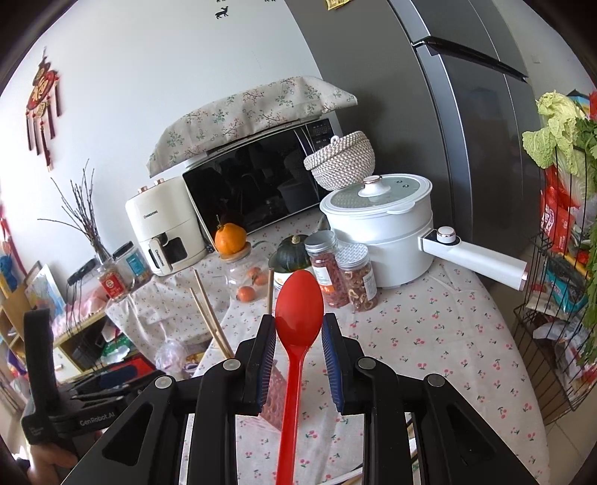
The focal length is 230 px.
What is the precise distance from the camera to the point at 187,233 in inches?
26.18

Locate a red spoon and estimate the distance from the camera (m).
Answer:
[299,302], 0.122 m

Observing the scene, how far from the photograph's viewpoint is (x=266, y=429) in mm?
270

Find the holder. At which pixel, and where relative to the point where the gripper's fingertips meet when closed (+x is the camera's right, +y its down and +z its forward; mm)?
(276, 396), offset (-32, 137, 133)

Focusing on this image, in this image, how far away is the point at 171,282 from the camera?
2.205 ft

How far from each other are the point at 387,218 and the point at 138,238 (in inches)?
29.09

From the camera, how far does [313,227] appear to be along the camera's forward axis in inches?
28.95

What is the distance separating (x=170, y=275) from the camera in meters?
0.679

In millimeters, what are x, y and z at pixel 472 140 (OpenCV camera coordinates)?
(406, -288, 371)

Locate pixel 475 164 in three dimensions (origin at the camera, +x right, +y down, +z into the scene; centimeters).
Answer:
(42.0, -23.7, 39.7)

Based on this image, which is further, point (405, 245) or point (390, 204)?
point (405, 245)

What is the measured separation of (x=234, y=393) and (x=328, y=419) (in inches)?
10.49

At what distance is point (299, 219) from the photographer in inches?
28.21

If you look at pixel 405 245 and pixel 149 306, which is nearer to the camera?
pixel 405 245

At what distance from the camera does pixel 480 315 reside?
29.6cm

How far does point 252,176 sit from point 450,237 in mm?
505

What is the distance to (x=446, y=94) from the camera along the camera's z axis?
1.096 ft

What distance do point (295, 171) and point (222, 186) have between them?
0.684 feet
